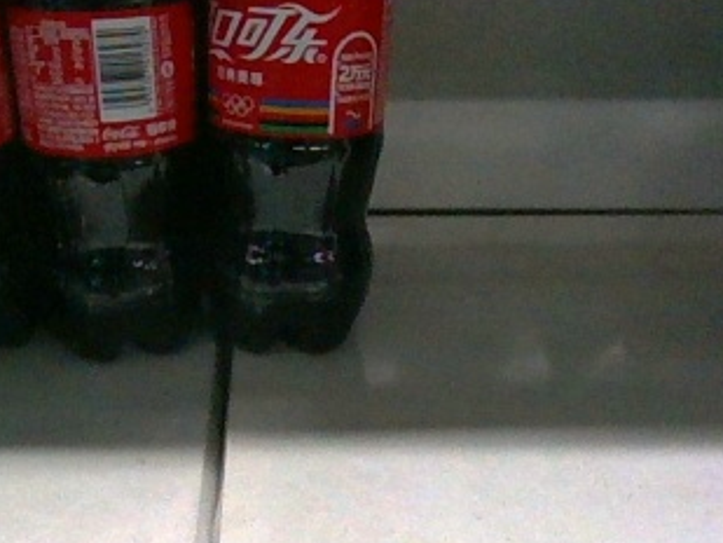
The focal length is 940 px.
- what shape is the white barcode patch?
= it's a rectangle.
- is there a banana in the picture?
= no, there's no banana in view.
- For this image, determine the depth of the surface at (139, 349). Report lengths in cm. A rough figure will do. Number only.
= 46
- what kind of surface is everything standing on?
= it's a smooth, light-colored surface that looks like tiles with dark seams between them.
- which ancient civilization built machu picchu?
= the inca
